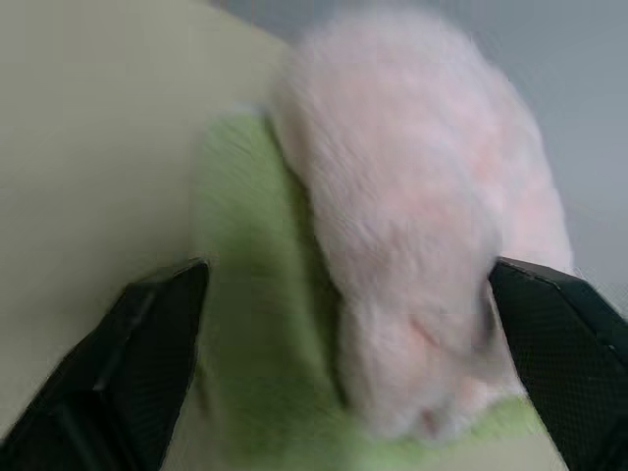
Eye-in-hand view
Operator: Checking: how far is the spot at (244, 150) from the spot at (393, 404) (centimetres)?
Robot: Best guess: 9.2 centimetres.
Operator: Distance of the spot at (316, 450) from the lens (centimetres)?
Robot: Depth: 10.4 centimetres.
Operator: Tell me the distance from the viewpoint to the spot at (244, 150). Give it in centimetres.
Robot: It's about 13.4 centimetres away.
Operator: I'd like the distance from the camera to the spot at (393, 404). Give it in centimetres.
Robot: The spot at (393, 404) sits about 9.0 centimetres away.
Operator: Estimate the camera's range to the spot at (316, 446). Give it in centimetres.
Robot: The depth is 10.4 centimetres.
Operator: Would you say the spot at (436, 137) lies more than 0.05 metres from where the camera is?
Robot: yes
